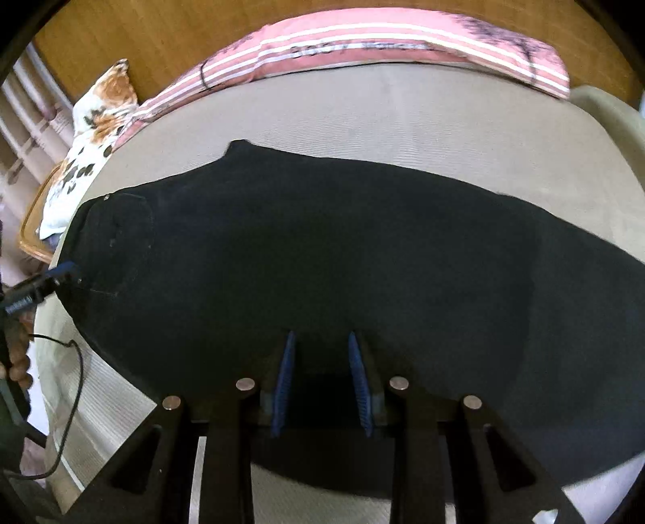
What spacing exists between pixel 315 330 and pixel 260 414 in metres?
0.072

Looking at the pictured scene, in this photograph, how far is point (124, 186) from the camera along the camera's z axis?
1.032 feet

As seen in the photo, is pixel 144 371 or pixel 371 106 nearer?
pixel 144 371

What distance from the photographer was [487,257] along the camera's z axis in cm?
13.2

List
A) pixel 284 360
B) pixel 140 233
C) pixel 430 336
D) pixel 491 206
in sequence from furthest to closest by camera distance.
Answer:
pixel 140 233
pixel 491 206
pixel 430 336
pixel 284 360

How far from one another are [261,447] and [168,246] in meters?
0.182

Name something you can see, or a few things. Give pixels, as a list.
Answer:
- pink striped bolster (403,40)
- thin black cable (76,402)

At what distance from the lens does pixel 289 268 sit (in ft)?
0.522

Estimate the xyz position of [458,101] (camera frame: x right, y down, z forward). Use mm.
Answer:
(166, -206, 212)

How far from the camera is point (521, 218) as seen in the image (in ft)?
0.451

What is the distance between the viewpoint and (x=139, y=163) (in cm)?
33.4

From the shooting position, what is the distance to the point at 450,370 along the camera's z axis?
112 millimetres

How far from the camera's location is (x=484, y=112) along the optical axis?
19.7cm

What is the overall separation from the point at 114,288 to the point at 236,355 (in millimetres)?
175

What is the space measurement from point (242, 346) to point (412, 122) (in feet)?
0.815

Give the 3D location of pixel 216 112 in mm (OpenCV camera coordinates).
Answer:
(-170, -263, 320)

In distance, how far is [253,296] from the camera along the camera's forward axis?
156mm

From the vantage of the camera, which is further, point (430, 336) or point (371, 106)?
point (371, 106)
